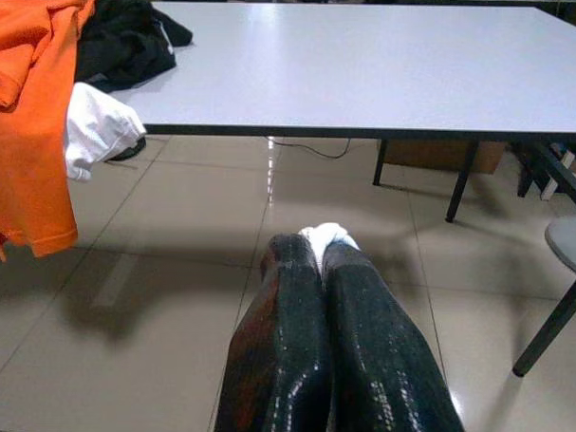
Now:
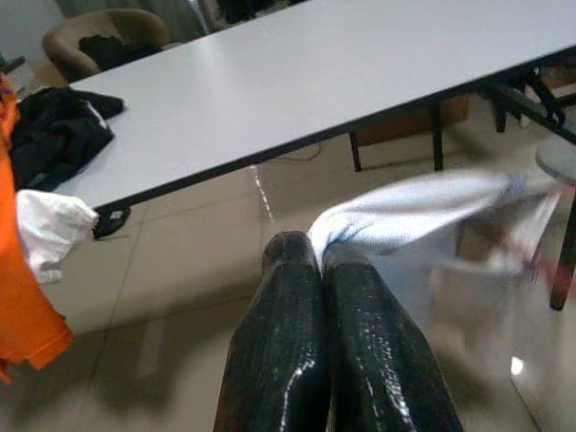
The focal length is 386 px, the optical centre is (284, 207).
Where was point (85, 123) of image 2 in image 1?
[155, 43]
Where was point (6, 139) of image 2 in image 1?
[78, 28]
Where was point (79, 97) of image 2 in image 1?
[155, 15]
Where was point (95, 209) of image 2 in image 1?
[144, 125]
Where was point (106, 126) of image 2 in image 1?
[172, 53]
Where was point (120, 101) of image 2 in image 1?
[190, 34]
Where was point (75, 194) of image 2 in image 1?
[129, 104]
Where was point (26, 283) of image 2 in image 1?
[55, 172]
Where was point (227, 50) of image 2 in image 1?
[304, 24]
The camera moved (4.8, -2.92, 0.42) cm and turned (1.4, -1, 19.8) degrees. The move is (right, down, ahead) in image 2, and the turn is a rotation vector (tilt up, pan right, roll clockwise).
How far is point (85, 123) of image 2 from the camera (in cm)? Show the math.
Same point in image 1: (155, 43)
Lens distortion: small
Corrected for the turn = (155, 43) rotated by (-1.4, 1, -19.8) degrees = (118, 106)
Disparity in x = 118 − 85 = 33 px
Pixels from centre = 118 − 284 = -166 px
Depth = (focal length × move right − pixels from centre × move ahead) / disparity = (386 × 4.8 − (-166) × 0.42) / 33 = (1852.8 − (-69.72)) / 33 = 1922.52 / 33 = 58.3 cm
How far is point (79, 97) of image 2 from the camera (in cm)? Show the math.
Same point in image 1: (155, 15)
Lens distortion: small
Corrected for the turn = (155, 15) rotated by (-1.4, 1, -19.8) degrees = (109, 80)
Disparity in x = 109 − 79 = 30 px
Pixels from centre = 109 − 284 = -175 px
Depth = (focal length × move right − pixels from centre × move ahead) / disparity = (386 × 4.8 − (-175) × 0.42) / 30 = (1852.8 − (-73.5)) / 30 = 1926.3 / 30 = 64.2 cm
